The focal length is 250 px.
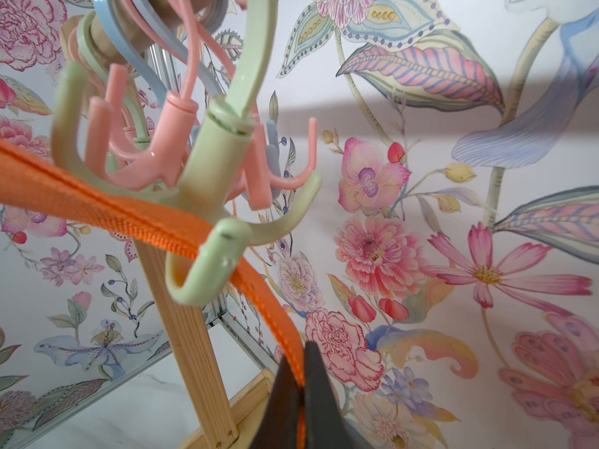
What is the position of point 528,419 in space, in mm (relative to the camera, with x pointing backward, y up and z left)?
(-243, -172, -216)

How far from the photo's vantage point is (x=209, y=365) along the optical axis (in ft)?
1.237

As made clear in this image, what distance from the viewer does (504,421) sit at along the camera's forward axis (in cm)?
26.0

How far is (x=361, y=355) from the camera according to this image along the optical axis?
0.388 m

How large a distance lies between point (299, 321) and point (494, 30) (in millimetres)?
457

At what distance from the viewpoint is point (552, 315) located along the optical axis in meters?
0.204

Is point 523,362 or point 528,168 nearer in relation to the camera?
point 528,168

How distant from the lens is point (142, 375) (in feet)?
1.916

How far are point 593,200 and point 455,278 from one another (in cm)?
11.4

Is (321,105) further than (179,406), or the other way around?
(179,406)

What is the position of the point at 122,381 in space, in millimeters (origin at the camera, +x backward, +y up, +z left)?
(-637, -364, 440)

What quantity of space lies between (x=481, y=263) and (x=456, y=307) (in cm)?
5.6

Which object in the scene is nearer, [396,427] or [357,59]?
[357,59]

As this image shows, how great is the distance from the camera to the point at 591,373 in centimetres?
19.8

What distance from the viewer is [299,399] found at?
0.245 ft

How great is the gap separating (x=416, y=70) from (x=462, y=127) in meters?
0.061

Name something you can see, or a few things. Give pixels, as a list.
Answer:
- orange woven strap (66,189)
- pale green plastic hook (198,272)

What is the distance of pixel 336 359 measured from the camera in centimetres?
43.5
